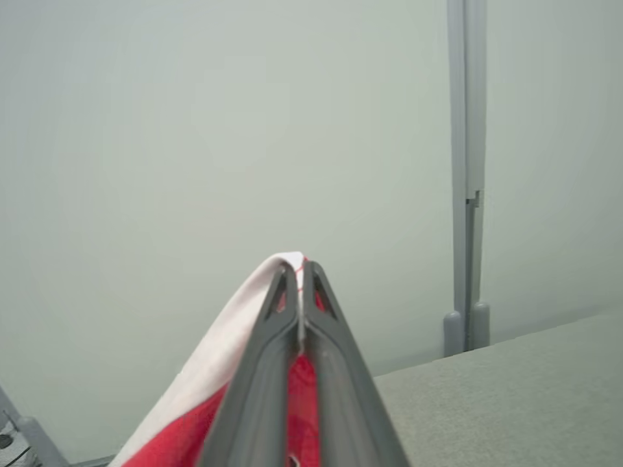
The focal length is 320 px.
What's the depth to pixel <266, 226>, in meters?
0.540 meters
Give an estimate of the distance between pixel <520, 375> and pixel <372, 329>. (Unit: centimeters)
29.8 centimeters
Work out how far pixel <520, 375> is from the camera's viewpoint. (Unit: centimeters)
37.3 centimeters
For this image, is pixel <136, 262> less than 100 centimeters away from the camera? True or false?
true
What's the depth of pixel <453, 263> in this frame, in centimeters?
62.9 centimeters
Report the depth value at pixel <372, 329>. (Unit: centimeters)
64.3 centimeters
